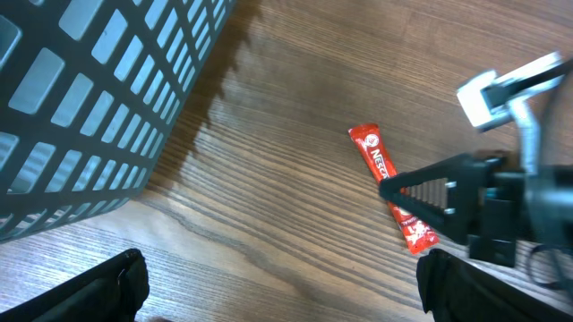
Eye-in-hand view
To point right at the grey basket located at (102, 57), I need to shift ten centimetres to the left and six centimetres up.
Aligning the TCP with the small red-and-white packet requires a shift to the right.
